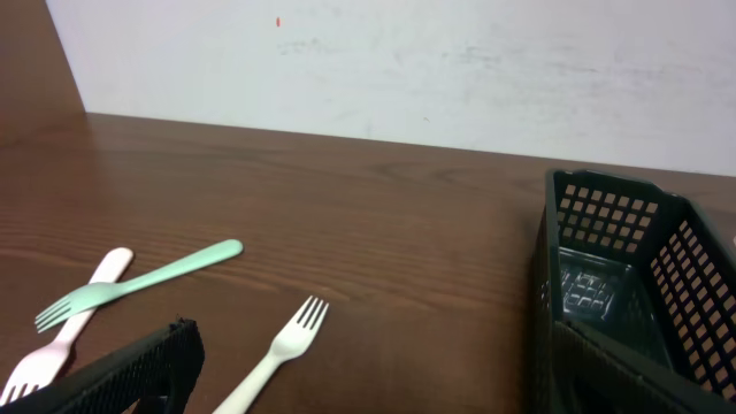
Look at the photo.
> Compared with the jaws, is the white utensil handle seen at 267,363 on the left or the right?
left
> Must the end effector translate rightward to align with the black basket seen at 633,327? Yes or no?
yes
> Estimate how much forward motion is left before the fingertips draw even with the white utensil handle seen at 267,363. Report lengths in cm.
11.5 cm
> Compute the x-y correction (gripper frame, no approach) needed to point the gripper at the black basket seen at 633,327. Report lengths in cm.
right: 21.8 cm / down: 15.1 cm
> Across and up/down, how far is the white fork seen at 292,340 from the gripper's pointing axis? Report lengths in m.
left: 0.058 m / down: 0.139 m
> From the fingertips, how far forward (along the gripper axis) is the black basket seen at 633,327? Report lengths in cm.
16.1 cm
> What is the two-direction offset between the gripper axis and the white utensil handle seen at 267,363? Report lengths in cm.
left: 7.2 cm / down: 14.1 cm
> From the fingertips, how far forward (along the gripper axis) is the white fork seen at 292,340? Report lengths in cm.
13.5 cm
